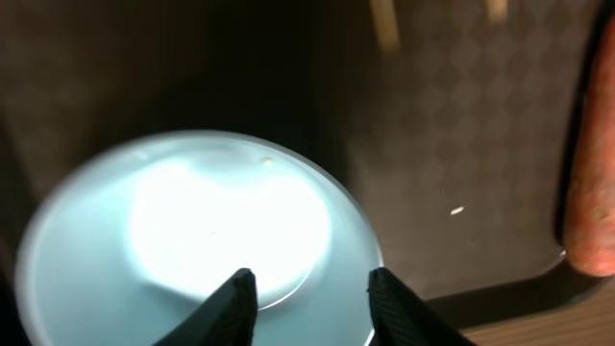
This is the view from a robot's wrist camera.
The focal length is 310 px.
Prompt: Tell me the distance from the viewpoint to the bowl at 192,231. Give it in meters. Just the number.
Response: 0.137

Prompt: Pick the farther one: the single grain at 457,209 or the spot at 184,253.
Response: single grain at 457,209

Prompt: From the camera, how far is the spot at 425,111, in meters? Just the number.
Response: 0.146

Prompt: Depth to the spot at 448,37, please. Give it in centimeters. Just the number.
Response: 13.8

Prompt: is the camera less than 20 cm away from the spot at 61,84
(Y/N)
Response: Y.

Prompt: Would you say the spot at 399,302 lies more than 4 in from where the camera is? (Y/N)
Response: N.

